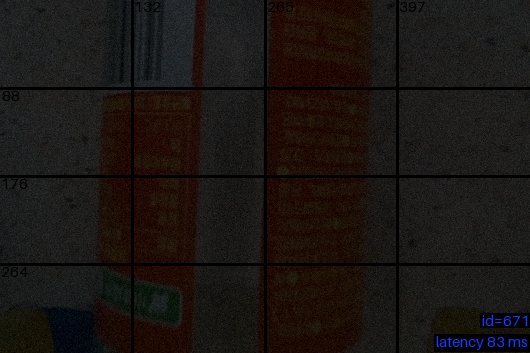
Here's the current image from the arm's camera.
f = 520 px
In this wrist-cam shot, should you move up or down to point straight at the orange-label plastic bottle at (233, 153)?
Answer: up
